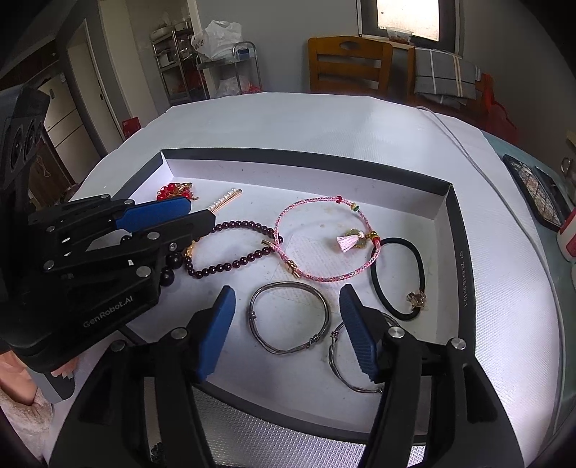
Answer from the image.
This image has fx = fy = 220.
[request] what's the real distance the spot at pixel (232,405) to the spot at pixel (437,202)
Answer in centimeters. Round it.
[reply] 19 centimeters.
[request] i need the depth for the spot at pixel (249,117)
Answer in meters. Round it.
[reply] 0.34 meters.
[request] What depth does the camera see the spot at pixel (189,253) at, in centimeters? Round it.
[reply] 16 centimeters.
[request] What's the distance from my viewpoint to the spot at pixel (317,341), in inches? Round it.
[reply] 5 inches.
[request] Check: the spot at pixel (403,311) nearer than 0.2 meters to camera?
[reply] Yes.
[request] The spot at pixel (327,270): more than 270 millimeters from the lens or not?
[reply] No.
